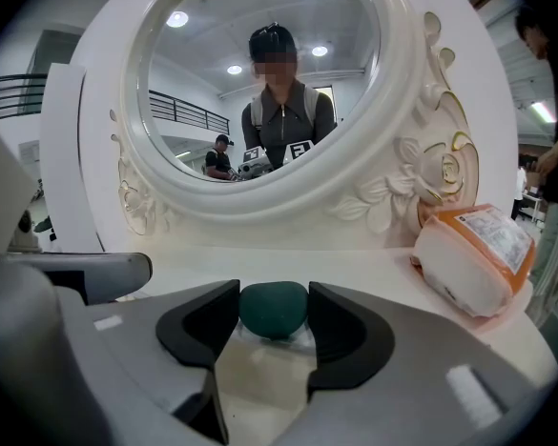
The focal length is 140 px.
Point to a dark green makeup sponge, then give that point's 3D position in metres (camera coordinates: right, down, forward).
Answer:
(274, 311), at (-0.003, 0.055, 0.083)

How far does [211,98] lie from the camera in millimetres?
3375

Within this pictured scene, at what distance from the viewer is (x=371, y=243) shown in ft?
0.52

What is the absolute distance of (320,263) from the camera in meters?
0.17

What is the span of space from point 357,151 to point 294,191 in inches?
2.84

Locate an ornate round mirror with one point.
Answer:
(258, 82)

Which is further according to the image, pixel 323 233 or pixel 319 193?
pixel 323 233

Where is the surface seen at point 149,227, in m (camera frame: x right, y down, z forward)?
(-0.270, 0.012, 0.239)

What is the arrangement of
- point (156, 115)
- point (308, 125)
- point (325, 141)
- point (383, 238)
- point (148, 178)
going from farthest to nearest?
1. point (156, 115)
2. point (308, 125)
3. point (148, 178)
4. point (383, 238)
5. point (325, 141)

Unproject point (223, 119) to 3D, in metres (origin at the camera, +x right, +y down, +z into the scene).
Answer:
(-1.902, -3.560, 4.089)

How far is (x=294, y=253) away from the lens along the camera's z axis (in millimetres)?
187

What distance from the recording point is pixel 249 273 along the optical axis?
6.46 inches

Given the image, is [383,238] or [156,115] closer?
[383,238]

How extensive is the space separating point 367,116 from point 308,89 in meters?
0.55

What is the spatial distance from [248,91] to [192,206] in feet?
18.27

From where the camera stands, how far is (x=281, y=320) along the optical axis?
0.08m

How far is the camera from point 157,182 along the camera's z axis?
17.8 cm

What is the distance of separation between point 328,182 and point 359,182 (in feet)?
0.12

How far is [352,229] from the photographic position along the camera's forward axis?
6.26 inches
